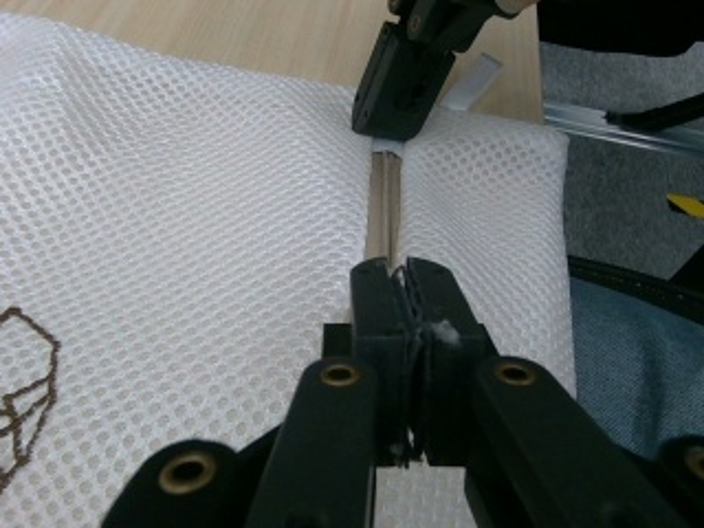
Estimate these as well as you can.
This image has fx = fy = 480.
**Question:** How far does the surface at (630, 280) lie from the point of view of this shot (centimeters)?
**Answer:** 35.0

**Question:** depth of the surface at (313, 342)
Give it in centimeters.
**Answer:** 15.2

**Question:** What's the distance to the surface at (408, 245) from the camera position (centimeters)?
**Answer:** 16.8

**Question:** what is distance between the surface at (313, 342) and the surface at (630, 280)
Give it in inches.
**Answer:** 11.6

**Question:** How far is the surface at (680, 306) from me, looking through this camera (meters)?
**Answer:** 0.345

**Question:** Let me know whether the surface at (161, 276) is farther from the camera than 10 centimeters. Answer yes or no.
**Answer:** Yes.

